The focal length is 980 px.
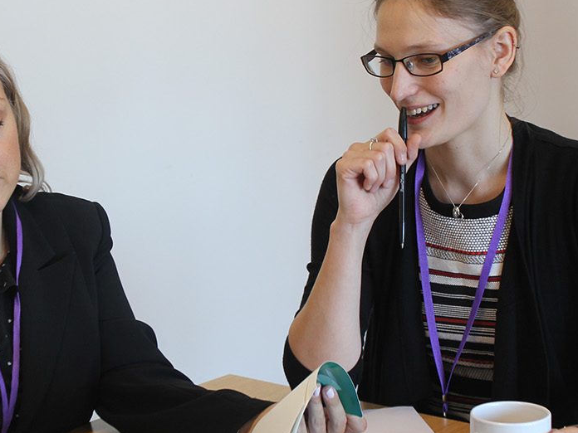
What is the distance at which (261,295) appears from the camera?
10.6ft

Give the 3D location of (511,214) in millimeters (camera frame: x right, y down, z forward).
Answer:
(359, -3, 1625)

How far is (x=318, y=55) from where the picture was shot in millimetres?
3285

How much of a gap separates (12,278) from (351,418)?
1.99 feet

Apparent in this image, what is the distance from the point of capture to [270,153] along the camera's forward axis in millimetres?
3202

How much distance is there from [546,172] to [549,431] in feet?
2.03

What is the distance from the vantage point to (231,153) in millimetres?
3093

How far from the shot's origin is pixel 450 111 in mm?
1586

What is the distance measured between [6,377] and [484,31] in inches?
37.1

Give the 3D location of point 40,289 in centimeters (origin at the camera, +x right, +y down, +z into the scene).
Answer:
(-40, 12, 154)

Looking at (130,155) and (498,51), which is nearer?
(498,51)

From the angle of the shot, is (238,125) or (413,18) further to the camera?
(238,125)

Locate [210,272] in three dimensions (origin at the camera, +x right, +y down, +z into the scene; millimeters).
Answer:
(-248, 176, 3074)

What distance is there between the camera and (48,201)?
1.68m

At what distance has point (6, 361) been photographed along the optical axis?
150 centimetres

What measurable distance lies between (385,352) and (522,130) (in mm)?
440

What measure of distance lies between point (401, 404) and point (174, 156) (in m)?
1.48

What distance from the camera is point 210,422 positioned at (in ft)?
4.30

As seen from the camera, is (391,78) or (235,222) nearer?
(391,78)

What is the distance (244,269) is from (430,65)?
169 centimetres

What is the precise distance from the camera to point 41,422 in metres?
1.49
